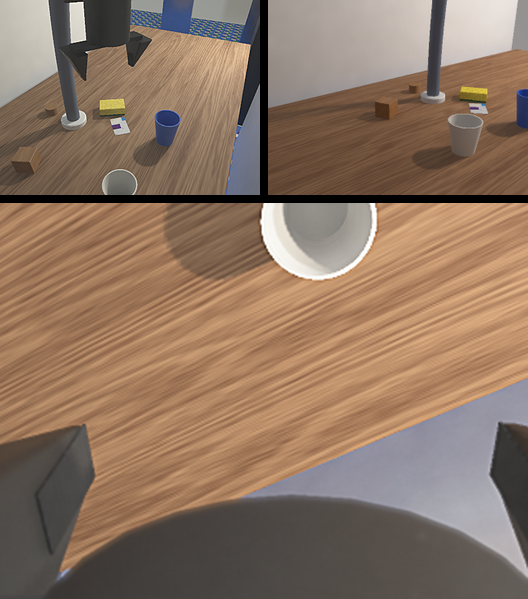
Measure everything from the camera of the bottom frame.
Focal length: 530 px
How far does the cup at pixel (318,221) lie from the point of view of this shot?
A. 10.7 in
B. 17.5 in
B
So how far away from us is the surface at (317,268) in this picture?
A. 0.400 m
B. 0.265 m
A
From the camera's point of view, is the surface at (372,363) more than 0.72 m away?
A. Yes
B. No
B
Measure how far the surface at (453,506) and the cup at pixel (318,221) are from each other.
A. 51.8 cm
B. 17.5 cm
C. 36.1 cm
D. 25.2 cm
C
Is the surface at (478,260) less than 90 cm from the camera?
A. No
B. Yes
B
